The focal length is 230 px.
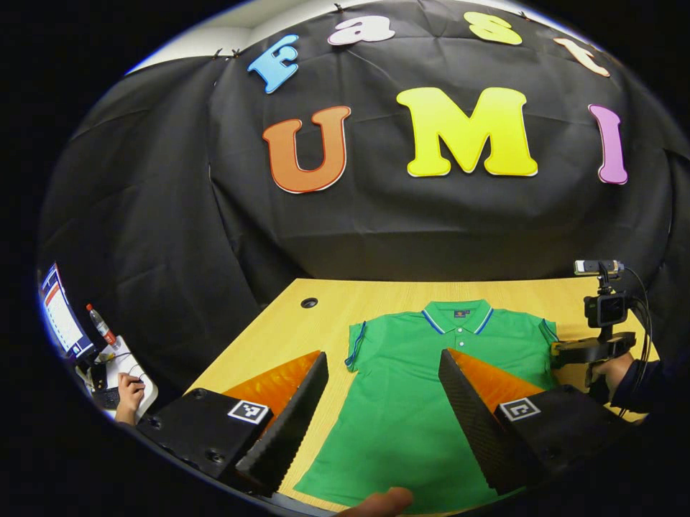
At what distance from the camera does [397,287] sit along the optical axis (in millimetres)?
645

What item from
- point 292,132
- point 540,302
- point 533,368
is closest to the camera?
point 533,368

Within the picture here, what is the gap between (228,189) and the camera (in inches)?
27.05

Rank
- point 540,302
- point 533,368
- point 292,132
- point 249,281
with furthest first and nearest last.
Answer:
point 249,281 > point 292,132 > point 540,302 > point 533,368

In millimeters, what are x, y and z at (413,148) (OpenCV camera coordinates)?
(164, -324, 511)

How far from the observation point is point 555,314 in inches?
13.79

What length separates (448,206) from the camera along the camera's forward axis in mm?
524

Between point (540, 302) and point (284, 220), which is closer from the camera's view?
point (540, 302)

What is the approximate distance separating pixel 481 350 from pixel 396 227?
408mm

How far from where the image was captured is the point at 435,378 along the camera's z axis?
32.7 cm

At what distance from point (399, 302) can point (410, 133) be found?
0.51 metres

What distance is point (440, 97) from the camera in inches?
16.34

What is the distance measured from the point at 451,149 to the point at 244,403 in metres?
0.62

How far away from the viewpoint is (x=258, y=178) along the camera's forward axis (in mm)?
682

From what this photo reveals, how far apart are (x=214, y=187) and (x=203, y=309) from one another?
48.1cm

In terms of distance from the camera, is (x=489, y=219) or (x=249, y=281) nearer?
(x=489, y=219)

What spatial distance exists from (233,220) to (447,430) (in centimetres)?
86.7

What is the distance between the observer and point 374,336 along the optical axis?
47.2 centimetres

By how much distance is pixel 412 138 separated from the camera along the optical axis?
0.50 meters

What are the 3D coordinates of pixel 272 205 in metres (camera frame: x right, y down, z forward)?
(-0.242, -0.192, 0.706)

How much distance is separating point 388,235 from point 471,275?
27.2 centimetres

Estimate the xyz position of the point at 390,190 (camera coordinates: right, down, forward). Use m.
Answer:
(0.114, -0.204, 0.571)

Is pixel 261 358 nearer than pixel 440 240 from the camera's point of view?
Yes
